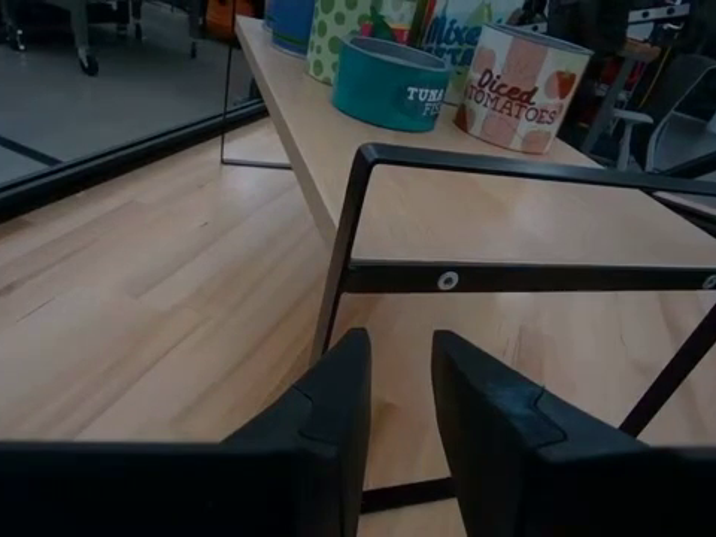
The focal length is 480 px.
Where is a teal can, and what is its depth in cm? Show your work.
Pixel: (390, 82)
Edges: (338, 72), (442, 98)
Span in pixels = √((442 - 338)² + (98 - 72)²) = 107 px
Physical span ≈ 5.7 cm
Distance = focal length × physical span / span in pixels = 480 × 5.7 / 107 = 25.6 cm
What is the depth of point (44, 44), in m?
3.261
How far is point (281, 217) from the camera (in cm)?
44.9
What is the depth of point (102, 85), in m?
2.895
